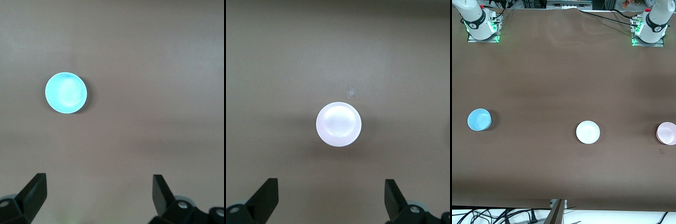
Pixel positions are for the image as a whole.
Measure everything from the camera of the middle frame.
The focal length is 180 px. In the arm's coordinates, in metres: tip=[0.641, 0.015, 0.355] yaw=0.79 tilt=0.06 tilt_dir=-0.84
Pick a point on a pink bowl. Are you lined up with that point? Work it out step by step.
Pink bowl: pixel (338, 124)
Spot straight below the gripper: (340, 117)
Offset right in the picture ≈ -0.008 m
Offset up in the picture ≈ -0.022 m
Picture right, in the arm's axes = (cos(yaw), sin(yaw)) = (cos(0.79), sin(0.79)) = (0.704, 0.710)
Picture up, in the arm's axes = (-sin(yaw), cos(yaw)) = (-0.710, 0.704)
Move = offset right · picture right + offset up · picture up = -0.008 · (0.704, 0.710) + (-0.022) · (-0.710, 0.704) = (0.010, -0.021) m
Goal = tip + move = (0.641, 0.015) + (0.010, -0.021) = (0.651, -0.006) m
Distance to move = √(0.010² + (-0.021)²) = 0.023 m
Lined up (within 0.02 m)? 0.023 ≥ 0.02, so no
